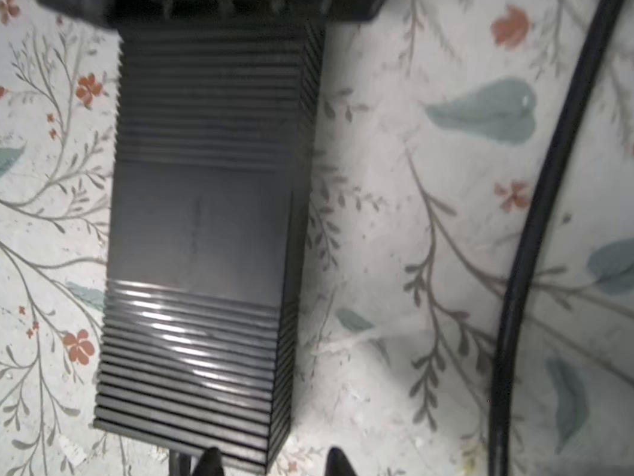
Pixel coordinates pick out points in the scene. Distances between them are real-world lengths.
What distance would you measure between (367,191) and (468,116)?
0.128 ft

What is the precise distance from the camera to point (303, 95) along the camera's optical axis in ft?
0.41

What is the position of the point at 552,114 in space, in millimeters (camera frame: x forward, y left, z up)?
(134, -72, 36)

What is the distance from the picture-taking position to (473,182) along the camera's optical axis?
0.453 feet

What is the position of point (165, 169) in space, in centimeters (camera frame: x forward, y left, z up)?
(12.9, 5.1, 2.1)

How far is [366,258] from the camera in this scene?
144 millimetres

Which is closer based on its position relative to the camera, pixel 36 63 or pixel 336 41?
pixel 336 41

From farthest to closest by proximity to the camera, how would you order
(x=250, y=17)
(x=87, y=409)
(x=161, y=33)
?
(x=87, y=409) > (x=161, y=33) > (x=250, y=17)

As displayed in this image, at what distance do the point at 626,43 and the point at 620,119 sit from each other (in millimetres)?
21

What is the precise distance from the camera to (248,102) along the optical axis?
12.3 centimetres

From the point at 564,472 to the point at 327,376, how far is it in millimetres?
78

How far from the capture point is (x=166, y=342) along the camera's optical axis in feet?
0.42

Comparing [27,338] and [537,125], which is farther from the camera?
[27,338]

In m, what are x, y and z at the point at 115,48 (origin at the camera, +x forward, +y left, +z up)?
(0.160, 0.084, 0.074)

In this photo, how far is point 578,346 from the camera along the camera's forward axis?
0.13 metres

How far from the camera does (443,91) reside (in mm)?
139

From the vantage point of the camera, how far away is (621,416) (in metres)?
0.13

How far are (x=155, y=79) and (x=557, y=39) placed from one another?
0.13 metres

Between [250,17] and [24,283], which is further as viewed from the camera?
[24,283]

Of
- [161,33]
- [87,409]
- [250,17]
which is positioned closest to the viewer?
[250,17]

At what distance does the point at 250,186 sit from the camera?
124 millimetres

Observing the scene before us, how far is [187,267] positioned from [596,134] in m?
0.13

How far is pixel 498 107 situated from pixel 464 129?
0.01 metres
